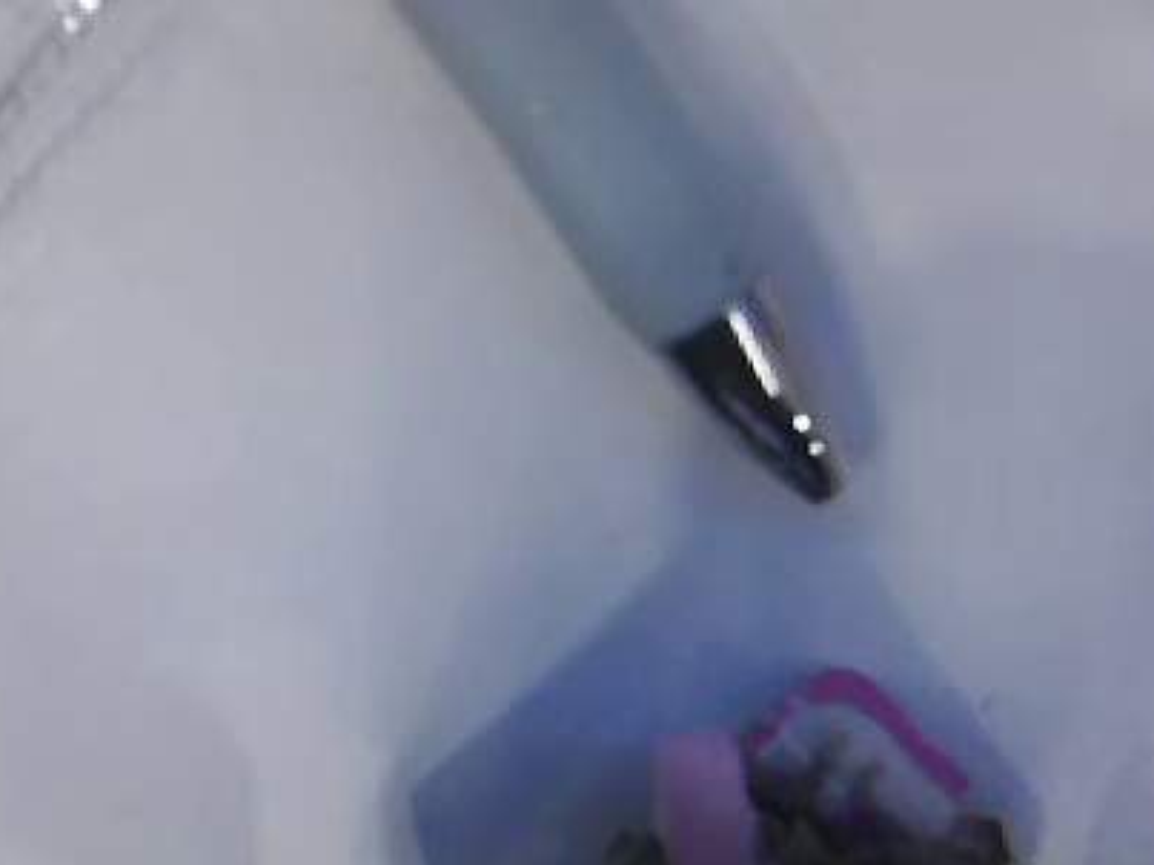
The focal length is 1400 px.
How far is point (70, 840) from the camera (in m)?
0.131
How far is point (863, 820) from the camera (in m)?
0.111
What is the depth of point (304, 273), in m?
0.101
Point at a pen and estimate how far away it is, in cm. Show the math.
Pixel: (639, 193)
Opposite edges: (584, 272), (732, 169)
Span in the image = √((732 − 584)² + (272 − 169)²) = 180 px
Actual span ≈ 1.2 cm
Depth = focal length × actual span ÷ span in the image = 1400 × 1.2 ÷ 180 = 9.3 cm
